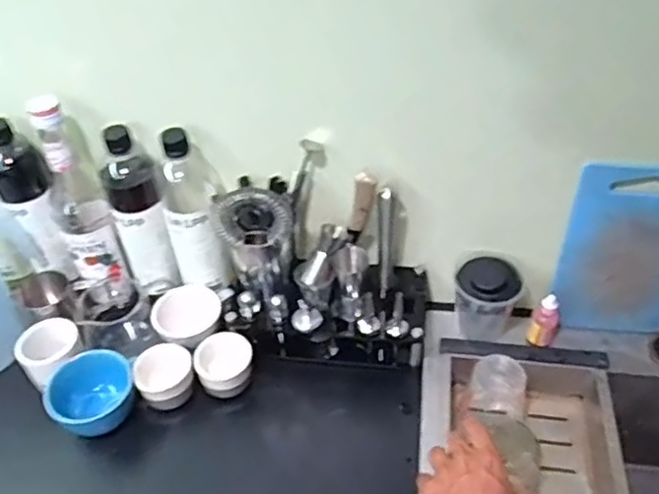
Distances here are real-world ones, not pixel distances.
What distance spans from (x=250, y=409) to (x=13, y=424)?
284mm

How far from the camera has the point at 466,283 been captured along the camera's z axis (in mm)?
741

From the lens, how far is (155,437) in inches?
29.02

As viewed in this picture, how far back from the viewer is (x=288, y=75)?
0.77 metres

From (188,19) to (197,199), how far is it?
229mm

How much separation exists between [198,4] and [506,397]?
2.007 feet

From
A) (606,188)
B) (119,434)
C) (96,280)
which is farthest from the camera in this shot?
(96,280)

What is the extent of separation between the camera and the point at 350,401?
0.75 meters

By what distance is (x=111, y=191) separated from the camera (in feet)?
2.36

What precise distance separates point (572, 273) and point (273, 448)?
417 millimetres

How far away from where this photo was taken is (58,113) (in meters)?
0.67

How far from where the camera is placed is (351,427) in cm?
73.2

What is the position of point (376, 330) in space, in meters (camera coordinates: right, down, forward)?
(0.056, 0.099, 0.740)

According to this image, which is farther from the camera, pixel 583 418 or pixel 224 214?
pixel 583 418

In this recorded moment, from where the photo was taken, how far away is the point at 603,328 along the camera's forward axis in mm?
801

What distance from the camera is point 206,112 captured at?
0.79m

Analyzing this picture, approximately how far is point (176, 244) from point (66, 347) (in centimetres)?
18.1

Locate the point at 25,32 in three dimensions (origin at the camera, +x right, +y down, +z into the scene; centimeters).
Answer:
(-37.8, -26.6, 77.6)

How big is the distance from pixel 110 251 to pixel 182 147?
0.610 feet

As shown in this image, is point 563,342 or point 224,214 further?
point 563,342

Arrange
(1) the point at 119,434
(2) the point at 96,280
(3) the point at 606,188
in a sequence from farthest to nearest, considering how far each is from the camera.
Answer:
(2) the point at 96,280
(1) the point at 119,434
(3) the point at 606,188

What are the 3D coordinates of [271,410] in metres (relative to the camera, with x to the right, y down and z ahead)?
(-0.071, 0.200, 0.763)
